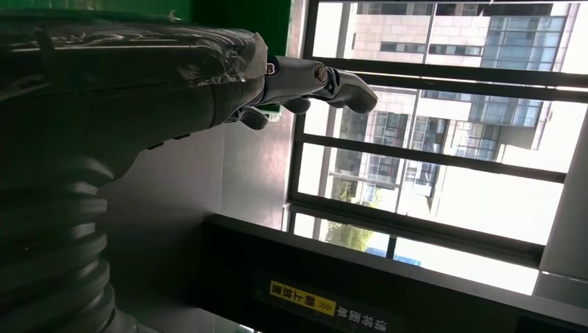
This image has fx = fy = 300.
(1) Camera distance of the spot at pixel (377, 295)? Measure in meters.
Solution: 0.380 meters
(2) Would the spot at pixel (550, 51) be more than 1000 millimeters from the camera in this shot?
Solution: yes
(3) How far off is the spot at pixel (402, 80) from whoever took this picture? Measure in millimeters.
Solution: 2532 millimeters
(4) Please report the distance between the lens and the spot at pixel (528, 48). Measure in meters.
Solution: 2.165 meters
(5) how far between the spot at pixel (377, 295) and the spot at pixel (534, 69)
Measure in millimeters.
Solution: 2586 millimeters
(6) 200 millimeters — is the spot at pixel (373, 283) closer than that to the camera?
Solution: no
